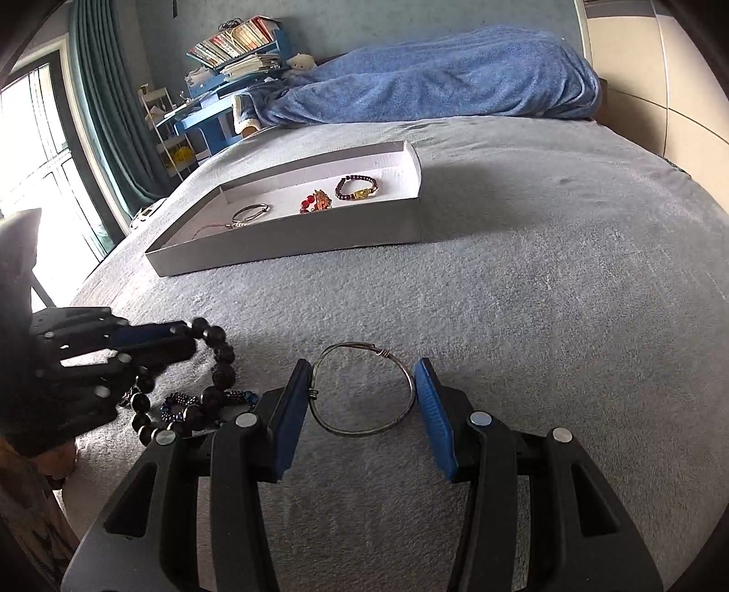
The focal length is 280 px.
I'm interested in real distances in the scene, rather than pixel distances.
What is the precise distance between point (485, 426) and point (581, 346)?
92mm

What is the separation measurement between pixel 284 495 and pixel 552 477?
0.101m

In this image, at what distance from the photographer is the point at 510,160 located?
0.323 m

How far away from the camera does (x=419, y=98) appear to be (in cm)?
73.7

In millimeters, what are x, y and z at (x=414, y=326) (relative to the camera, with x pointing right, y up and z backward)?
(29, -15, -150)

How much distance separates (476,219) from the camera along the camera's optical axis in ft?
0.718

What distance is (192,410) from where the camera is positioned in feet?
0.386

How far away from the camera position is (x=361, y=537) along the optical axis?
7.7cm

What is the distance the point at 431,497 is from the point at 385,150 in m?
0.360

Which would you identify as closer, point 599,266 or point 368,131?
point 599,266

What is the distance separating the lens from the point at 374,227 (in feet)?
0.659

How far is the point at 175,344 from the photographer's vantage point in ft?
0.454

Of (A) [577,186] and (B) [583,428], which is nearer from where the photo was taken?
(B) [583,428]

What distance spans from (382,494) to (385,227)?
0.556 ft

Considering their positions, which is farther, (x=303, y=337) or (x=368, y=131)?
(x=368, y=131)

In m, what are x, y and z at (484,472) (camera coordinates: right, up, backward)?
(0.029, -0.041, -0.053)

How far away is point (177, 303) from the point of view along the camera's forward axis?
219mm
